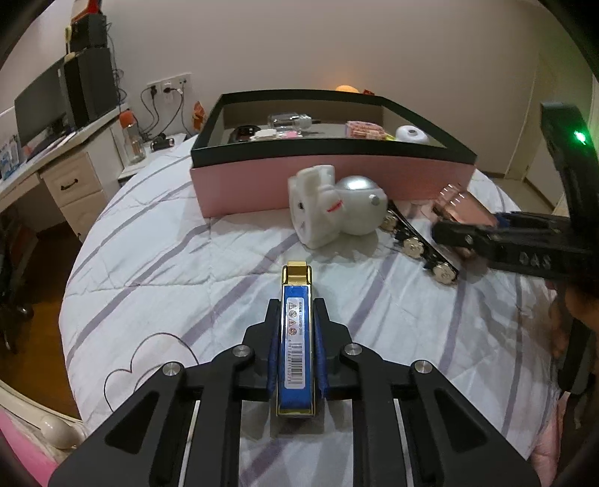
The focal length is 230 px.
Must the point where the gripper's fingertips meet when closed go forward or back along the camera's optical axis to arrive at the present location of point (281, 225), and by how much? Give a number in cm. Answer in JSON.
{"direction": "forward", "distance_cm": 3.6}

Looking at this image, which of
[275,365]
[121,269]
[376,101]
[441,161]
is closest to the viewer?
[275,365]

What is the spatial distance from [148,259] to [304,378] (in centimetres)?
13.0

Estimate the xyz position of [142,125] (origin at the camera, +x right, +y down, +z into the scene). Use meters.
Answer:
(-0.829, -0.664, 0.935)

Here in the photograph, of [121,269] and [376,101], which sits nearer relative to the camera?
[121,269]

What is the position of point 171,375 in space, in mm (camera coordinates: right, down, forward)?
(-41, 43, 61)

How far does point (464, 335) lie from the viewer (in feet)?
0.346

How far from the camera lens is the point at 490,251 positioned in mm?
94

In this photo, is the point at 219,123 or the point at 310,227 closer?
the point at 310,227

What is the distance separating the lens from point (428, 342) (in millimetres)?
105

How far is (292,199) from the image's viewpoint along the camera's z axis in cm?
15.3

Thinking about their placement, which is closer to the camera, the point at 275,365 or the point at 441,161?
the point at 275,365

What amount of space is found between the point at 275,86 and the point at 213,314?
1.263 meters

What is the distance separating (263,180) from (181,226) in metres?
0.073

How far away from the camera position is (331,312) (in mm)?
120

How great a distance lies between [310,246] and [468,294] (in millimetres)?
120

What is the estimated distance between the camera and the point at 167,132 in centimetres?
102.2

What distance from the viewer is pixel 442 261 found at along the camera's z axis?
0.449 ft

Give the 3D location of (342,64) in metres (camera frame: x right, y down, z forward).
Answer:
(0.270, -1.014, 0.976)

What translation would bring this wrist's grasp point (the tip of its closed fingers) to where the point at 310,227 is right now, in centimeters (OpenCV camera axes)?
(1.0, -4.6, 0.7)

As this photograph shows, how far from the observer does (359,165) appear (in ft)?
0.539

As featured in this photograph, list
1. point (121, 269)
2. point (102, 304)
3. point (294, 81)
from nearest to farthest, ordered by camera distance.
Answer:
1. point (102, 304)
2. point (121, 269)
3. point (294, 81)

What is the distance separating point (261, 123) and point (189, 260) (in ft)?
0.875

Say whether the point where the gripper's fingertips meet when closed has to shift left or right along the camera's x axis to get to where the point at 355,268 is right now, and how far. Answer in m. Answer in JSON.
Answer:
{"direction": "right", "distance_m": 0.039}

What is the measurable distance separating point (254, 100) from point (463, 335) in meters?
0.374

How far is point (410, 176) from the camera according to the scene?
0.179 m

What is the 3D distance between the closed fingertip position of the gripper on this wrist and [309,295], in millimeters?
23
